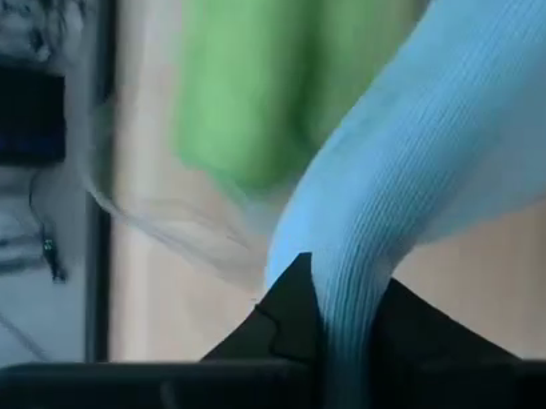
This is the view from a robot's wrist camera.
Find the distance between the spot at pixel 118,124 and the camera.
Answer:
43.4 cm.
As seen in the photo, which lies farther from the camera: the spot at pixel 509,220 or the spot at pixel 179,27?
Answer:
The spot at pixel 179,27.
The spot at pixel 309,280 vs the spot at pixel 24,328: is the first one nearer the camera?
Answer:
Yes.
depth from camera for the spot at pixel 254,68
Answer:
20.7 cm.
How far does the spot at pixel 389,165 lie from the point of view of this shot?
Answer:
7.9 cm.
